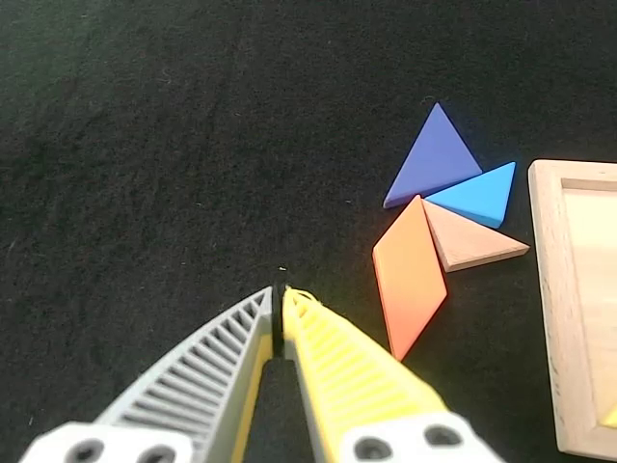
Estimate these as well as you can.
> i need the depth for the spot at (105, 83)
Roughly 26 cm.
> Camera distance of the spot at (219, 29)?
It's 27 cm away.
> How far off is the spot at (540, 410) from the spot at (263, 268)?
Close to 12 cm.
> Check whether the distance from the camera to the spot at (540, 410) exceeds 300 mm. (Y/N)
N.
